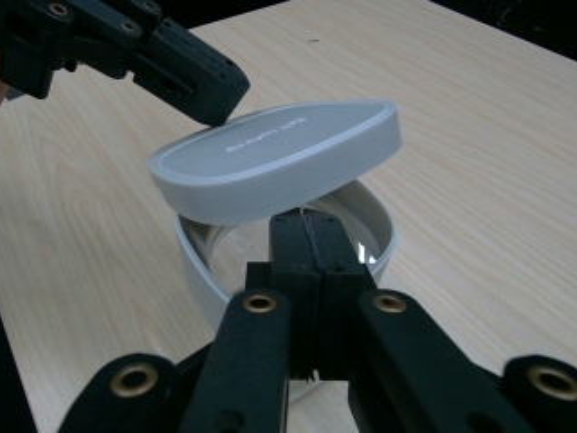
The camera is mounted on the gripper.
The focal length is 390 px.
how far apart the light wooden table near (498,170) and the point at (82,235)
[cm]
Looks like 32.3 cm.
Range to the light wooden table near (498,170) in cm?
Looks like 32.7 cm.
For this image, determine the depth of the point at (570,358). [cm]
Depth: 22.6 cm.
Give the depth of the point at (246,46) relative to the camera. [cm]
Looks like 44.7 cm.
Estimate the distance between the camera and the point at (65,370). [cm]
20.2 cm.
What distance separates the point at (127,260) from the point at (246,46) in cm?
30.4 cm or so.
Find the depth of the point at (127,260). [cm]
Maybe 24.9 cm.
Is the point at (157,285) nearer to the camera than the point at (103,154), or the other way round?
It looks like the point at (157,285) is nearer.
